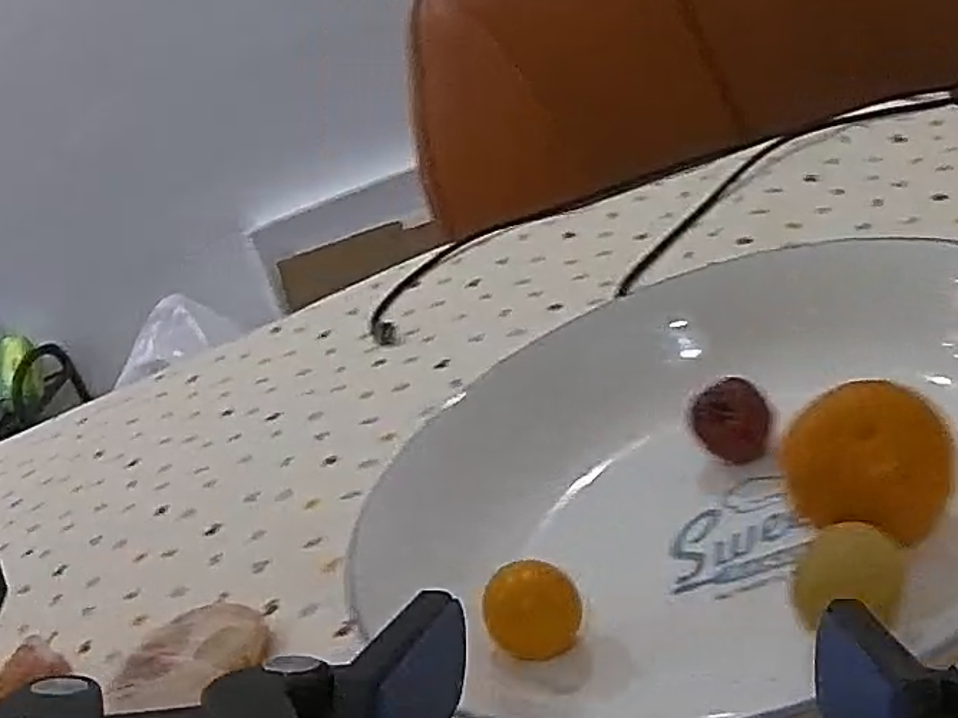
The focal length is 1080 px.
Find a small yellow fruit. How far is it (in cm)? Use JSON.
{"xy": [528, 602], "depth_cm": 25.1}
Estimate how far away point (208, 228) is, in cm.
176.2
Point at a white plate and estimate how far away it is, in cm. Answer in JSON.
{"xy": [568, 459], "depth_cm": 32.8}
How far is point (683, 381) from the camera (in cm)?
34.1
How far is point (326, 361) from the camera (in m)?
0.51
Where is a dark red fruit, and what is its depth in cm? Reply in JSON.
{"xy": [727, 414], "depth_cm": 30.4}
